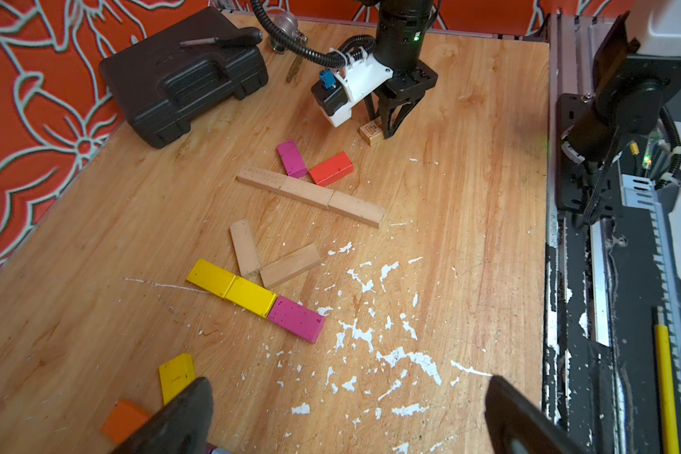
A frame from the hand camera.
Input: How far from the tips of my gripper is the black rail at x=580, y=337, in inches?
Output: ~13 inches
Input: How far from the tips of my gripper is the magenta block at x=292, y=159, in inches?
Output: ~14 inches
Input: How far from the tips of my gripper is the printed wood block at x=370, y=133, in inches?
Output: ~15 inches
Input: How far from the tips of my gripper is the red block at x=331, y=168, in inches?
Output: ~13 inches
